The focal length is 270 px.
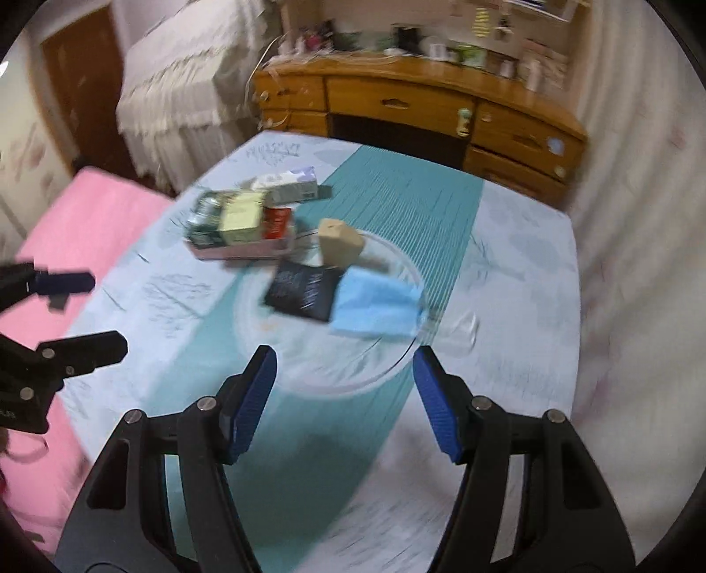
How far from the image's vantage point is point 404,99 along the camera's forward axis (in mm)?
811

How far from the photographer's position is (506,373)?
0.252 m

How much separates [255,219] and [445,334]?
0.259 meters

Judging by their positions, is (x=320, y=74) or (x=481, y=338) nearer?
(x=481, y=338)

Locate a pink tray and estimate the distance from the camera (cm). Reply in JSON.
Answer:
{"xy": [244, 252], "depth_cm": 34.6}

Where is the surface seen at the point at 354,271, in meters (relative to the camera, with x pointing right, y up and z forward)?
(0.009, 0.011, 0.308)

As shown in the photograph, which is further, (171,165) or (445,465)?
(171,165)

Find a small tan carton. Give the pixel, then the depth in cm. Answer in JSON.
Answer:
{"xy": [340, 243], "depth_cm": 30.4}

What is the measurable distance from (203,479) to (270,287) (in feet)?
0.915

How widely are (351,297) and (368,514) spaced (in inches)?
9.09

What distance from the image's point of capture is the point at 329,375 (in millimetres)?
268

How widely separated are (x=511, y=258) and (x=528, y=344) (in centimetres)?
13.2

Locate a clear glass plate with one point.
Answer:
[309,375]

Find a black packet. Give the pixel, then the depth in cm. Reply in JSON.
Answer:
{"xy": [305, 289], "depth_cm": 31.1}

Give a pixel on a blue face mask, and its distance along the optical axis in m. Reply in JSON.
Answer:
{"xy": [375, 304], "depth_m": 0.295}

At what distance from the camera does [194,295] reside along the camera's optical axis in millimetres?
336

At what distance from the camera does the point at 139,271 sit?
14.49 inches

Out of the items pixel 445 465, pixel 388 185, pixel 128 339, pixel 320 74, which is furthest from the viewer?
pixel 320 74

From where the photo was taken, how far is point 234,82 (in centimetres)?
101.9

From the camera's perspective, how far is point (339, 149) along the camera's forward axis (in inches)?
20.57

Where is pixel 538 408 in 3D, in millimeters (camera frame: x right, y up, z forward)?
(214, -142, 224)

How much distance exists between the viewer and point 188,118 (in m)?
1.182
